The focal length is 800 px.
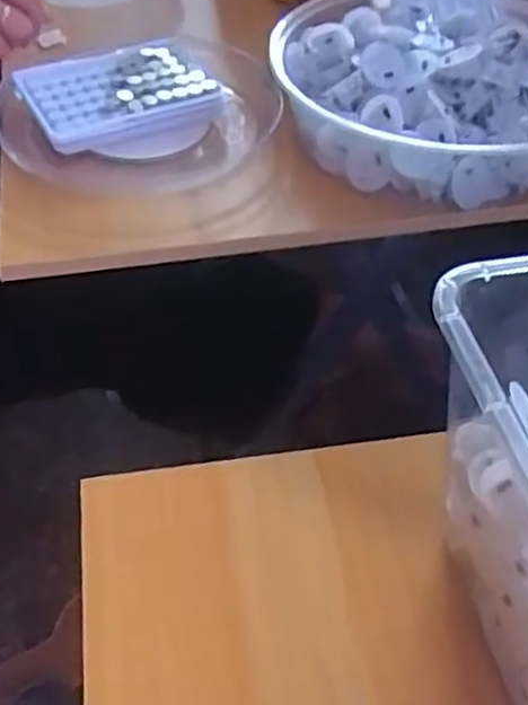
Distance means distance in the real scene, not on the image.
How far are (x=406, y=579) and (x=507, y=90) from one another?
37.0 cm

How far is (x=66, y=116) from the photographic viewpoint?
570 millimetres

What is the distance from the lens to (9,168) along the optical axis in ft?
1.771

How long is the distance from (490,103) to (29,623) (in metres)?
0.706

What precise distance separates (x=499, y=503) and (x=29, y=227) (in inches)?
13.38

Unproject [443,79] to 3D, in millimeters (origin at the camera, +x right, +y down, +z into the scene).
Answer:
(133, -202, 594)

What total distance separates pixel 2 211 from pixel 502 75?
1.177 ft

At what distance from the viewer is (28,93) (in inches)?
23.09

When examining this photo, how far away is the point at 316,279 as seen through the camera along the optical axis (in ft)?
2.831

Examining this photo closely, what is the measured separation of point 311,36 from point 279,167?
11.7 centimetres

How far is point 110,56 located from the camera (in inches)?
24.21

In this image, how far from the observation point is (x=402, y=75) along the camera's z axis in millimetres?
576

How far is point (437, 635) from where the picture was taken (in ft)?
1.198

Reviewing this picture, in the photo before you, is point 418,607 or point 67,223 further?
point 67,223

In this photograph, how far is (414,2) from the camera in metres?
0.675

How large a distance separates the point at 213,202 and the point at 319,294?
354mm

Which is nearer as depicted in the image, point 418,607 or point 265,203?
point 418,607

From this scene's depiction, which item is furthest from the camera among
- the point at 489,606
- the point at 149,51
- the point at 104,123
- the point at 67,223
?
the point at 149,51

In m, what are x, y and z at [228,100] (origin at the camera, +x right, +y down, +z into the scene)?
(-0.027, -0.189, 0.605)

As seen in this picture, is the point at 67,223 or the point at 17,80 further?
the point at 17,80

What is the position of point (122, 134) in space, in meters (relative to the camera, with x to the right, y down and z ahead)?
(-0.101, -0.155, 0.575)

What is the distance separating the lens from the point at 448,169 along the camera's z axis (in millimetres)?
534

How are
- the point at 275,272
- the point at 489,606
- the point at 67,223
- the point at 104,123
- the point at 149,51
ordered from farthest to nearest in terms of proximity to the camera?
the point at 275,272
the point at 149,51
the point at 104,123
the point at 67,223
the point at 489,606
